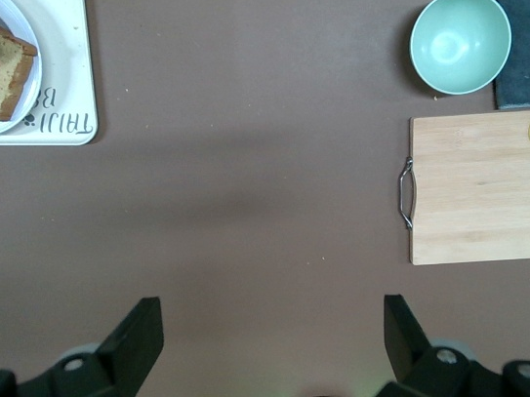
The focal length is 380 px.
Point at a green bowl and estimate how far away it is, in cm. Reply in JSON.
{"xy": [460, 41], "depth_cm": 53.4}
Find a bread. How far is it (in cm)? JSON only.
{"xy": [16, 55], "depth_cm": 51.5}
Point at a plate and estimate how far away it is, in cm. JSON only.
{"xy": [2, 12], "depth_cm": 52.6}
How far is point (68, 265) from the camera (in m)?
0.617
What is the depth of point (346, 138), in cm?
57.4
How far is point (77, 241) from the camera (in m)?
0.608
